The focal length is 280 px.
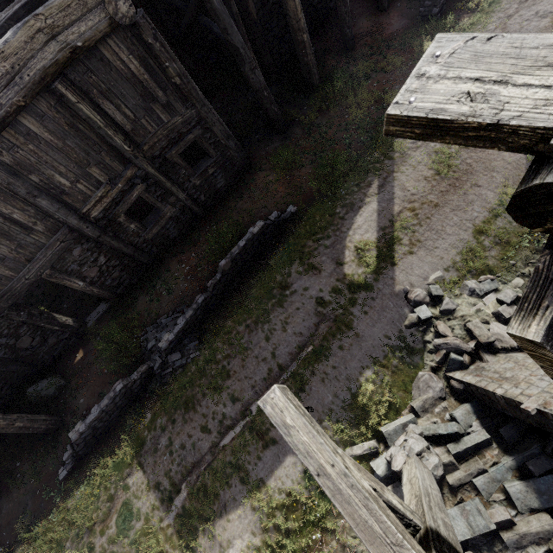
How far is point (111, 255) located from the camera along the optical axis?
28.7 ft

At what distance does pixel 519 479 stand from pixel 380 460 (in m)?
2.05

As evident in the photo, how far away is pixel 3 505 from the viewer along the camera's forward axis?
24.7 feet

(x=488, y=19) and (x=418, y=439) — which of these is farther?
(x=488, y=19)

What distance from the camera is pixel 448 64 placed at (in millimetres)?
1135

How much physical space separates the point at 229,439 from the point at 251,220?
6357 mm

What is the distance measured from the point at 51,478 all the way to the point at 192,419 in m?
4.45

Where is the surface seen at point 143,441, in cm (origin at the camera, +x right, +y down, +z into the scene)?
(-335, 418, 698)

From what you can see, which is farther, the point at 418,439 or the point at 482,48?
the point at 418,439

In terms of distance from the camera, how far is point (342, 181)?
856 centimetres

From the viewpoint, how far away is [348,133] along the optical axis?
961cm

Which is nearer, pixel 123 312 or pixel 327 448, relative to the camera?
pixel 327 448

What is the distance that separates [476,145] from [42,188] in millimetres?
8845

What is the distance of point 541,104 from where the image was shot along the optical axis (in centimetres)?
91

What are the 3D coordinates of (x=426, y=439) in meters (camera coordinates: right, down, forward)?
(2.77, 3.01, 5.11)

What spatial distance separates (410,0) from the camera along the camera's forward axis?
11.5 meters

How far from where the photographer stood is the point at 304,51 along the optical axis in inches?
393

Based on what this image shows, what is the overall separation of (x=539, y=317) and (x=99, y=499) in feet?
30.6

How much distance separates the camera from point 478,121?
0.98 m

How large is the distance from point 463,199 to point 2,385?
14420 millimetres

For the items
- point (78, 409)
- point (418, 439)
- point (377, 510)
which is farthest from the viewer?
point (78, 409)

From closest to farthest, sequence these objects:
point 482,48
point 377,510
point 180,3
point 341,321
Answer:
point 482,48
point 377,510
point 341,321
point 180,3

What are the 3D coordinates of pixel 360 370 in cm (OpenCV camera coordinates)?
(185, 206, 607)
